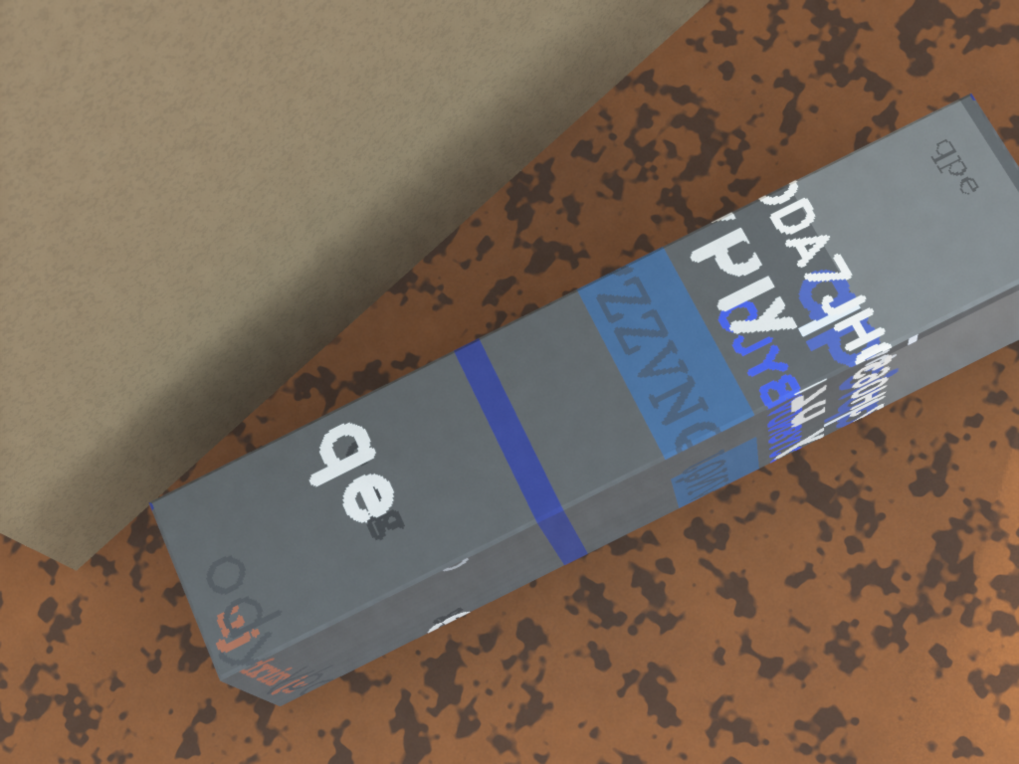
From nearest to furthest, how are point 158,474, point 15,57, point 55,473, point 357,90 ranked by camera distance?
1. point 15,57
2. point 357,90
3. point 55,473
4. point 158,474

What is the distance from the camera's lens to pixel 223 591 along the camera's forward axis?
350 millimetres

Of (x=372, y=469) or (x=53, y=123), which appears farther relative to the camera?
(x=372, y=469)

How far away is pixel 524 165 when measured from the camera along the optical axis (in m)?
0.416

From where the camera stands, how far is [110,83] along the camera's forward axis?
28.2 centimetres

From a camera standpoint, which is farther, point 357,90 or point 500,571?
point 500,571

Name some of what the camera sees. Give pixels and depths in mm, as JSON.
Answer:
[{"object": "box", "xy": [603, 408], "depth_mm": 349}]

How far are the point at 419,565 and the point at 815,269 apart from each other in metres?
0.100

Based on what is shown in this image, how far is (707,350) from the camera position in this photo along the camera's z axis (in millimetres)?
349

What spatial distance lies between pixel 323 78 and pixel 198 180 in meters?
0.031

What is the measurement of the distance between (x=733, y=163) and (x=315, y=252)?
10.3cm

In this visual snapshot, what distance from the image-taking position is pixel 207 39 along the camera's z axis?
29.2 centimetres

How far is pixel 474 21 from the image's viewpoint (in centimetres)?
35.0

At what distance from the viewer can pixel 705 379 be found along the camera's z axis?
13.68 inches

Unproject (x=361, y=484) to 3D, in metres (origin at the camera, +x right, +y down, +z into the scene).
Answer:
(-0.030, 0.021, 0.352)

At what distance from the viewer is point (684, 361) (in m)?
0.349

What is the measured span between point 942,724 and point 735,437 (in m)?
0.076

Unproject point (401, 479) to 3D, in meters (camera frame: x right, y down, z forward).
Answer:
(-0.022, 0.020, 0.351)
